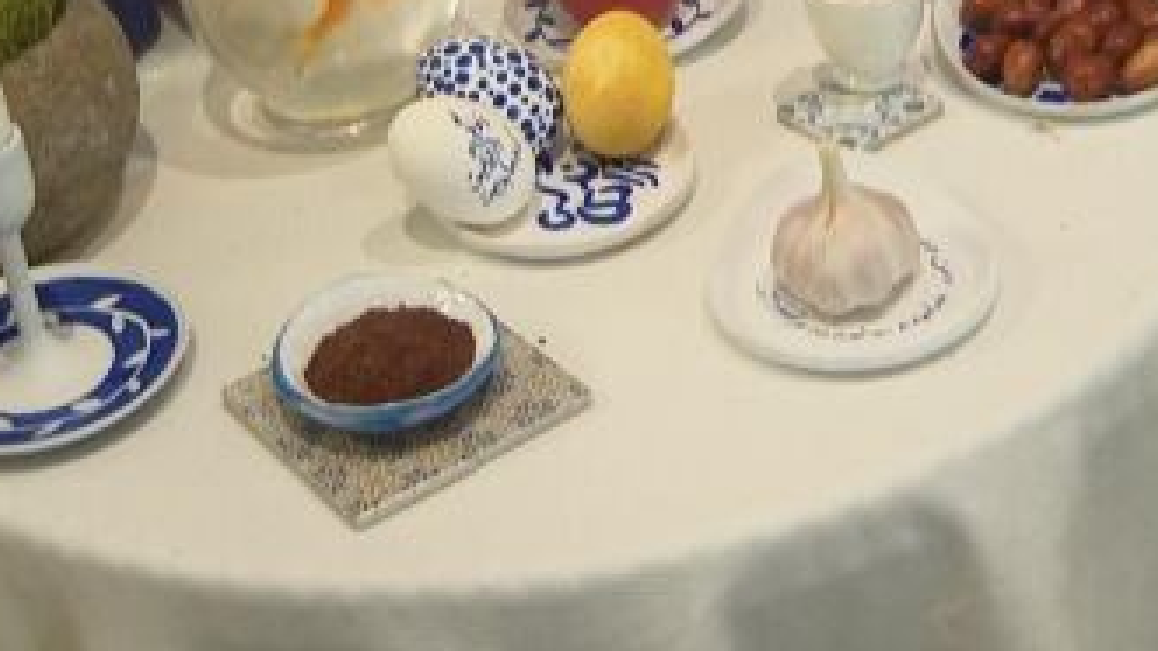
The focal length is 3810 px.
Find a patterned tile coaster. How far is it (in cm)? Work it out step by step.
Location: (414, 453)
Opposite edges: (278, 456), (589, 397)
Size in pixels = √((589 - 278)² + (456 - 397)²) = 317 px
True size ≈ 12.4 cm
Depth = focal length × true size / size in pixels = 3810 × 12.4 / 317 = 149.0 cm
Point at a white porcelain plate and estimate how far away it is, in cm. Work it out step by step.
Location: (872, 334)
Opposite edges: (708, 299), (1002, 281)
Size in pixels = √((1002 - 708)² + (299 - 281)²) = 295 px
True size ≈ 11.8 cm
Depth = focal length × true size / size in pixels = 3810 × 11.8 / 295 = 152.4 cm
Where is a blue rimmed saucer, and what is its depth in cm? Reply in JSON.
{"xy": [54, 390], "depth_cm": 153.6}
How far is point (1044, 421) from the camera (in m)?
1.49
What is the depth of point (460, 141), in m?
1.59
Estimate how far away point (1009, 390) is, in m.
1.49
